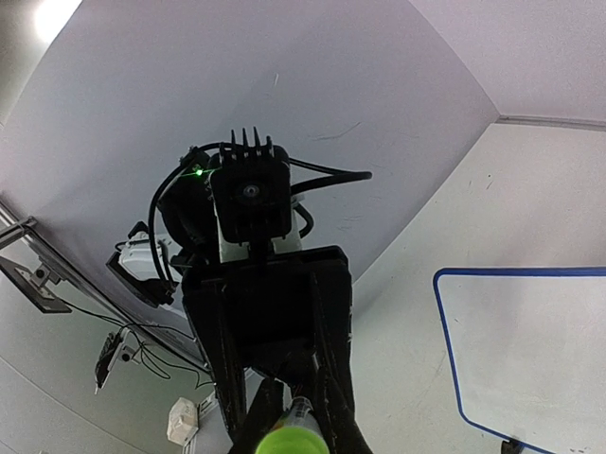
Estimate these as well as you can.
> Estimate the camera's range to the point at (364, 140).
27.7 inches
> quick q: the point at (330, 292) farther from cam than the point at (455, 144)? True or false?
false
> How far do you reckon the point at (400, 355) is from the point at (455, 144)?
20.7 inches
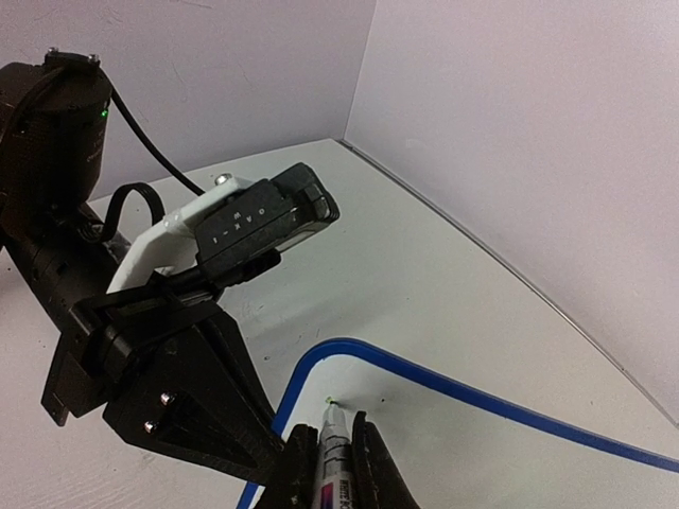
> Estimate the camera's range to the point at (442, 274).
18.6 inches
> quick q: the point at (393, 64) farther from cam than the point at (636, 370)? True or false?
true
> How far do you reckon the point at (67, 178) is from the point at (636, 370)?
26.6 inches
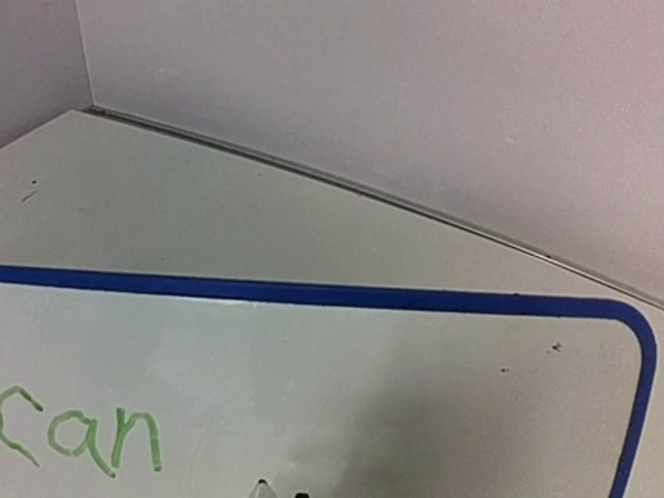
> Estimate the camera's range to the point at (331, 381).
5.8 inches
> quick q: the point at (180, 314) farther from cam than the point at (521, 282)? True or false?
false
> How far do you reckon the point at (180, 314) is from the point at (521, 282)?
15.0 inches
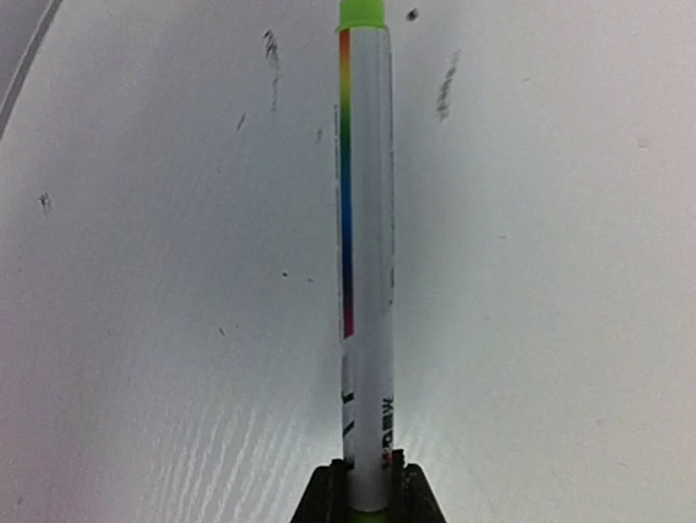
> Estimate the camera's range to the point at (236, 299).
6.4 inches
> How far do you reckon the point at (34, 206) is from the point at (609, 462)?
9.7 inches
